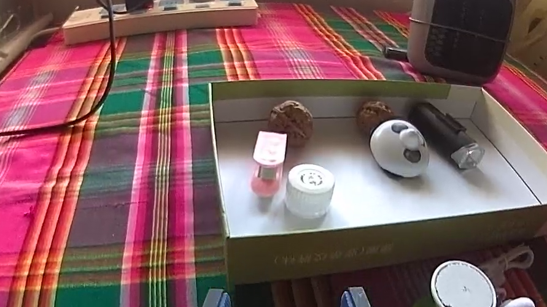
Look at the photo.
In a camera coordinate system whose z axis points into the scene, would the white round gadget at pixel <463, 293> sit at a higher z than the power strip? no
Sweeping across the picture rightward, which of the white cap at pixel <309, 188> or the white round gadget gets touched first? the white cap
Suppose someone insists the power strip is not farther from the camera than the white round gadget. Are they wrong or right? wrong
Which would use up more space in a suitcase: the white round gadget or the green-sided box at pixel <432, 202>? the green-sided box
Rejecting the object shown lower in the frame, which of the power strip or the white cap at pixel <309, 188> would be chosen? the power strip
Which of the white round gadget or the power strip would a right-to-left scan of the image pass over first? the white round gadget
